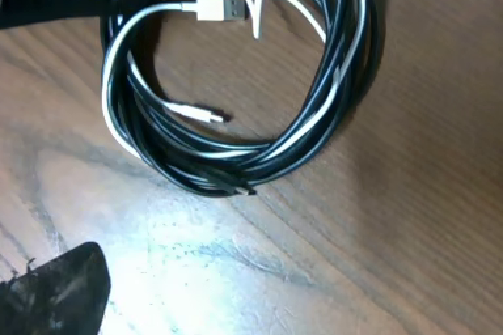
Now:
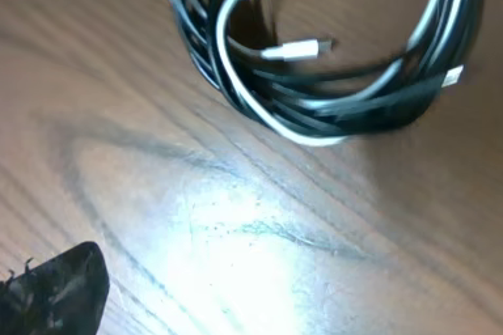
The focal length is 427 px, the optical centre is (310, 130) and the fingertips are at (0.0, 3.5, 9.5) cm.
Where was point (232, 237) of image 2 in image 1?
[189, 258]
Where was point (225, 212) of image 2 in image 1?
[185, 233]
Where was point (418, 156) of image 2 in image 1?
[368, 193]
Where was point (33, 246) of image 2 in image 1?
out of view
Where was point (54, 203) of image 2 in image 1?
[10, 212]
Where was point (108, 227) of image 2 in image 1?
[64, 240]
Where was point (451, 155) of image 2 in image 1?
[397, 194]
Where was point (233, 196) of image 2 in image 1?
[194, 218]
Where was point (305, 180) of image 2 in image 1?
[264, 208]
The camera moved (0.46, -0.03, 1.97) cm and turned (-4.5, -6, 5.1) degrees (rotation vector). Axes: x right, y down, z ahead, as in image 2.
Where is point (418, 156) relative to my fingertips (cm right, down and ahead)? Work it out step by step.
In image 1: (368, 193)
Lens distortion: small
Corrected for the turn = (368, 193) rotated by (4.5, 6, -5.1) degrees = (418, 153)
Shift in y = 153 − 156 = -3 px, too small to triangulate
Depth ≈ 20.2 cm
Right of the camera = (x − centre x) × depth / focal length = (418 − 310) × 20.2 / 427 = 5.1 cm
Down from the camera = (y − centre y) × depth / focal length = (156 − 130) × 20.2 / 427 = 1.2 cm
From the fingertips = (right, down, depth) − fingertips = (5.1, 1.2, 20.2) − (0.0, 3.5, 9.5) = (5.1, -2.3, 10.7) cm
Between the fingers? no
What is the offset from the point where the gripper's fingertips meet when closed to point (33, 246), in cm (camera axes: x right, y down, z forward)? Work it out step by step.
In image 1: out of view, so can't triangulate
Depth ≈ 23.6 cm
Right of the camera ≈ -15.5 cm
Down from the camera ≈ 6.5 cm
From the fingertips = (right, down, depth) − fingertips = (-15.5, 6.5, 23.6) − (0.0, 3.5, 9.5) = (-15.5, 3.0, 14.1) cm
Between the fingers? no
